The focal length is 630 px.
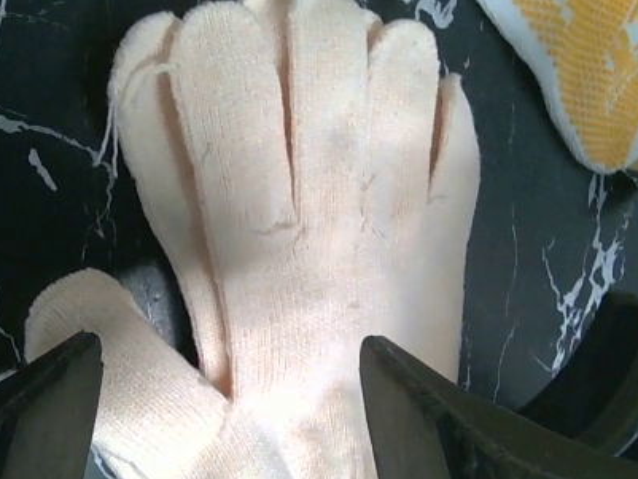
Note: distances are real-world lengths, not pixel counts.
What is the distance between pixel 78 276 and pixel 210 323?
3.8cm

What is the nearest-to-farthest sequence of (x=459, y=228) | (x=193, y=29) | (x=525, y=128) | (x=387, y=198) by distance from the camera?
(x=193, y=29) → (x=387, y=198) → (x=459, y=228) → (x=525, y=128)

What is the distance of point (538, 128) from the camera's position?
28.4cm

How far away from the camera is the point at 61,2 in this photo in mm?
136

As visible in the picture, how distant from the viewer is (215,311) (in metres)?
0.167

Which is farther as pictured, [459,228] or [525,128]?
[525,128]

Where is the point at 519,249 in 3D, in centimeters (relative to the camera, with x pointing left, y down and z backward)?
(-8.8, 0.5, -29.3)

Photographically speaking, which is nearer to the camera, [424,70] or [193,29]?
[193,29]

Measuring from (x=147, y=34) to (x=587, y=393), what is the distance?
0.187 m

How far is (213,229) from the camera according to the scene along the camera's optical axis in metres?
0.160

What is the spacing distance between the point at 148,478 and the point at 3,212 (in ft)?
0.262

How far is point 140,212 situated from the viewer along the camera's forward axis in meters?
0.159

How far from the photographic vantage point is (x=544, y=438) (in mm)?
89

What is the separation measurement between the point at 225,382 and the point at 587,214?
0.762 feet

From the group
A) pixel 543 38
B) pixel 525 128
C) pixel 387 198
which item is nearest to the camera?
pixel 387 198

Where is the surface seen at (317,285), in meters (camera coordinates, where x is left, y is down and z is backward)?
(0.001, 0.014, -0.183)

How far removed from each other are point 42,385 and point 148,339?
0.184ft

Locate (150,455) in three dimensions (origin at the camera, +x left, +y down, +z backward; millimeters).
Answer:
(45, 57, -158)

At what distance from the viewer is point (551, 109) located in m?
0.280

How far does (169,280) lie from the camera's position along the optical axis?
0.553 ft

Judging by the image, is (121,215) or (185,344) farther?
(185,344)

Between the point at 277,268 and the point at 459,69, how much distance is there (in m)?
0.113

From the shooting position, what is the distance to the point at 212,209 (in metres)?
0.158
